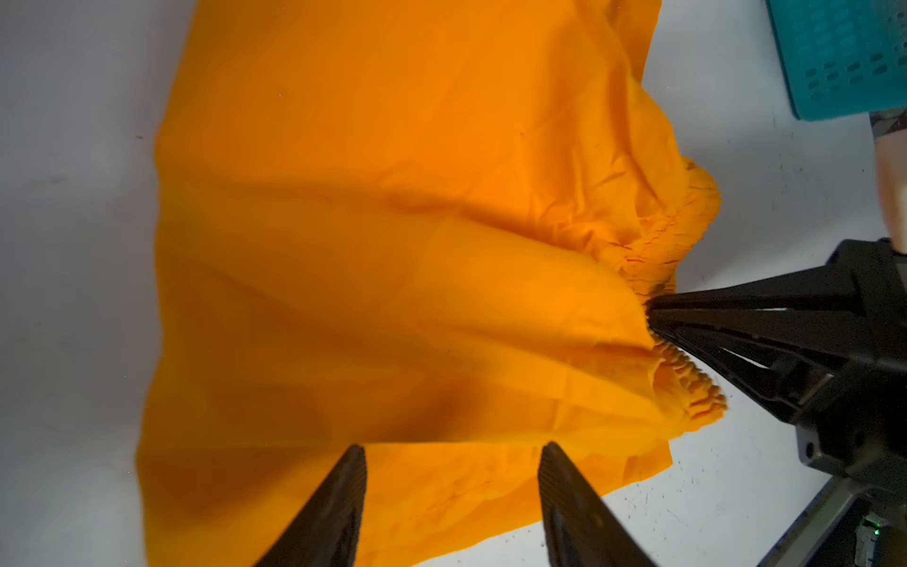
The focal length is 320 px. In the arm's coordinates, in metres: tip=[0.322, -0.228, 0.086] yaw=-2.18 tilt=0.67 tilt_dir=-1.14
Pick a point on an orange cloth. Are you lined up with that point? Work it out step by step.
Orange cloth: at (436, 201)
Going straight down, the gripper lands at: (414, 421)
Offset right in the picture ≈ 0.010 m
Offset up in the picture ≈ 0.086 m
Picture right, in the arm's axes = (cos(yaw), sin(yaw)) = (cos(-2.18), sin(-2.18)) = (-0.572, -0.820)
Picture up, in the arm's axes = (-sin(yaw), cos(yaw)) = (0.820, -0.572)
Move = offset right × picture right + offset up × picture up = 0.010 × (-0.572, -0.820) + 0.086 × (0.820, -0.572) = (0.065, -0.057) m
Target = tip + move = (0.322, -0.228) + (0.065, -0.057) = (0.387, -0.285) m
Length of the move = √(0.065² + (-0.057)²) = 0.086 m
Lined up (within 0.02 m)? 0.086 ≥ 0.02, so no
